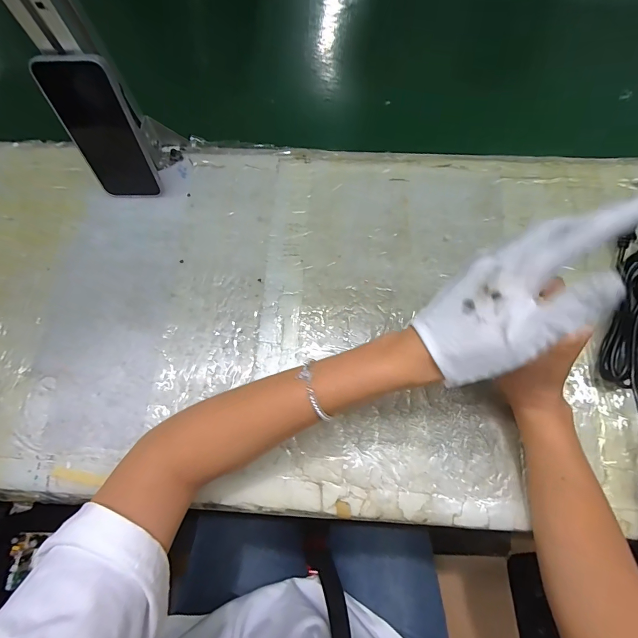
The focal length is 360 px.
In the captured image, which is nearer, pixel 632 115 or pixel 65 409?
pixel 65 409

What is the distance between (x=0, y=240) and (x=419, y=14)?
79.9cm

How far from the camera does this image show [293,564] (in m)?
0.54

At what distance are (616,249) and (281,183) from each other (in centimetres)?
39.6

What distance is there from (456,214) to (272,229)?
22.3cm

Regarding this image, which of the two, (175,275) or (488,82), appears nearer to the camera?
(175,275)

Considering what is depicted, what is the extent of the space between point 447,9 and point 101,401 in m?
0.88

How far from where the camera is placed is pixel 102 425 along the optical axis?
1.201 feet

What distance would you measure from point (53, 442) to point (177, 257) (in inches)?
9.01

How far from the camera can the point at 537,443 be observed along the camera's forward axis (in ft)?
1.01

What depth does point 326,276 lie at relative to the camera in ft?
1.35

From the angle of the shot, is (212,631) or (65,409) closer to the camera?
(65,409)

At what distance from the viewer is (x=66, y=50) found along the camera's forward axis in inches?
13.06

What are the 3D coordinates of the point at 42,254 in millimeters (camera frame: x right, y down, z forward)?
(-342, -80, 442)

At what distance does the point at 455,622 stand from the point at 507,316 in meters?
0.58

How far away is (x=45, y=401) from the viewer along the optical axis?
1.225 ft

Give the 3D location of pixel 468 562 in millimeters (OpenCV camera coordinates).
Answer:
(241, 393, 579)

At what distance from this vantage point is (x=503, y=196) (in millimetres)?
434

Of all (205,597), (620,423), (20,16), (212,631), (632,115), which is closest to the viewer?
(20,16)

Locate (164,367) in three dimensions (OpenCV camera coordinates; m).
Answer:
(-0.166, 0.052, 0.382)

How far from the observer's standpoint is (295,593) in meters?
0.45

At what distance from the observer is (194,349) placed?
0.39m

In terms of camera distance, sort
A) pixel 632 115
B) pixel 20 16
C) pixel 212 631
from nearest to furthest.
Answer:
pixel 20 16 → pixel 212 631 → pixel 632 115
